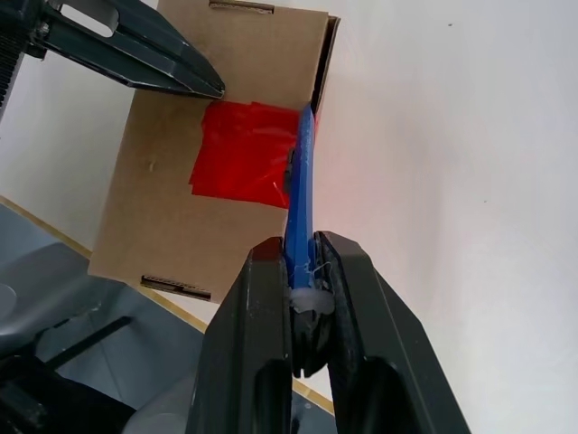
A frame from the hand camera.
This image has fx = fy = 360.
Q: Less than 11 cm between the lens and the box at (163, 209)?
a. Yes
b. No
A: b. No
